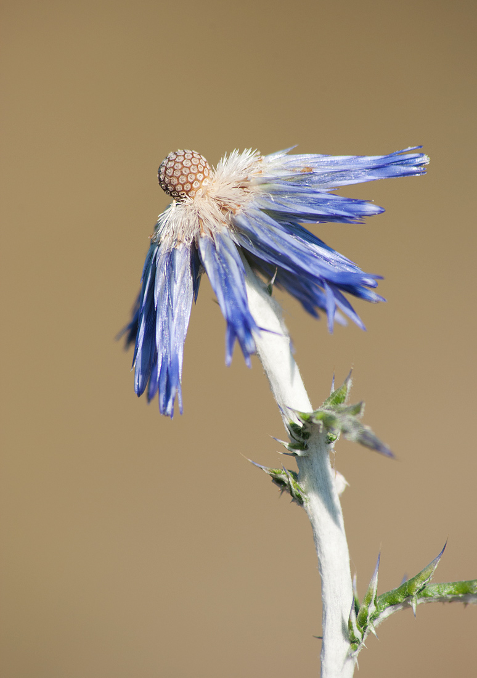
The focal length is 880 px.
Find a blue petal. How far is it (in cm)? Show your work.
Pixel: (164, 321)
Edge pixels: (161, 412), (172, 248)
Apparent size = √((172 - 161)² + (412 - 248)²) = 164 px
Actual size ≈ 1.5 cm
Distance from the camera = focal length × actual size / apparent size = 880 × 1.5 / 164 = 8.0 cm
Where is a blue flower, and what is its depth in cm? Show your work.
Pixel: (254, 236)
Edge pixels: (127, 339), (419, 147)
Apparent size = √((419 - 127)² + (339 - 147)²) = 349 px
Actual size ≈ 3.3 cm
Distance from the camera = focal length × actual size / apparent size = 880 × 3.3 / 349 = 8.3 cm
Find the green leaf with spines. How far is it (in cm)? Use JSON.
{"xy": [341, 421], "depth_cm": 7.2}
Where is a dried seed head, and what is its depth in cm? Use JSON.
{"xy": [184, 174], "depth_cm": 8.6}
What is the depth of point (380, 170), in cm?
8.4
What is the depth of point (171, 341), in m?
0.080
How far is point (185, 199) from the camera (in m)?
0.086
